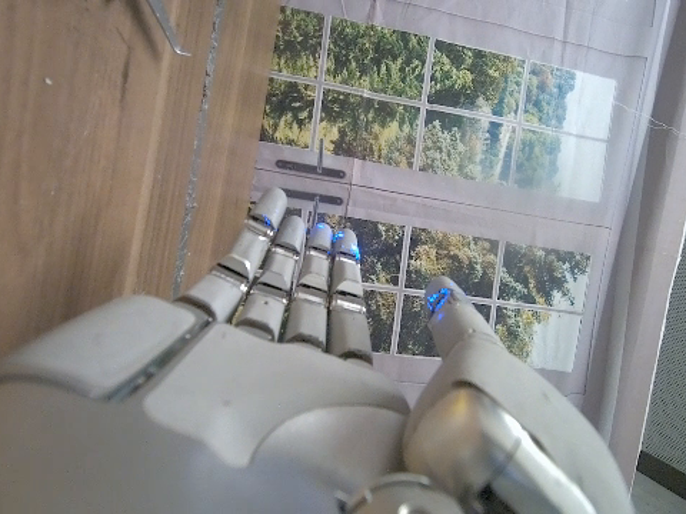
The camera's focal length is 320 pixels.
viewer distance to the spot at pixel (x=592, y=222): 64.0 cm
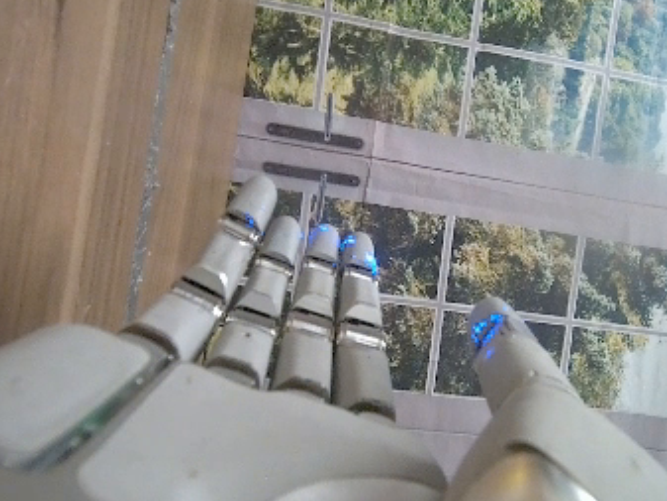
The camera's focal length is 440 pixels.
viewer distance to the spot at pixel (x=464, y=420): 59.9 cm
